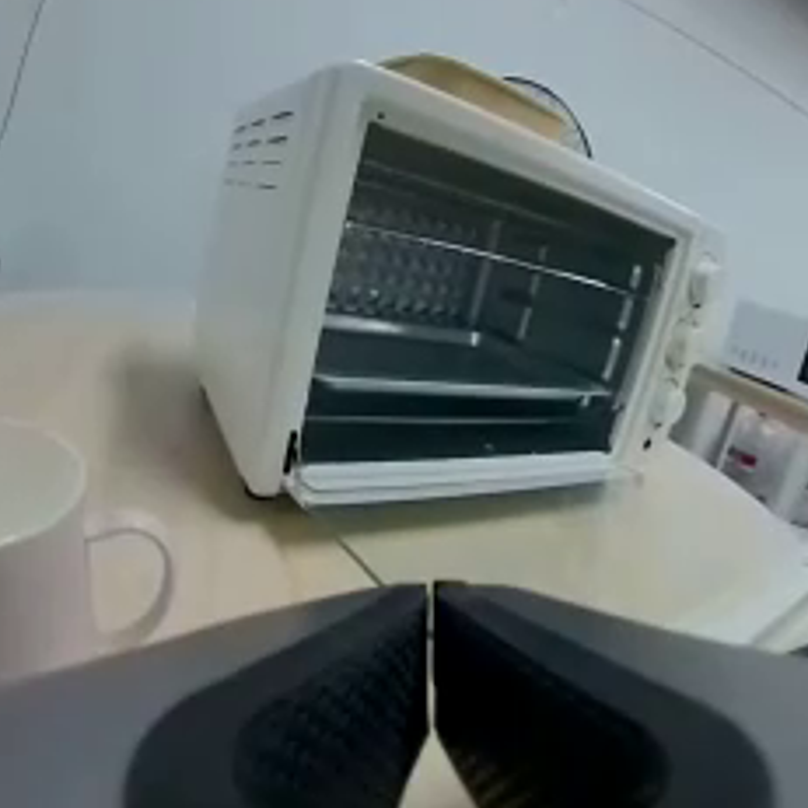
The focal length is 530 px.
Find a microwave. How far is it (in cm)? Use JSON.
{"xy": [438, 302], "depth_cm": 62.7}
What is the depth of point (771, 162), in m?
2.269
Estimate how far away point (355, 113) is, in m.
0.267
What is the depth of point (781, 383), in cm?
145.6
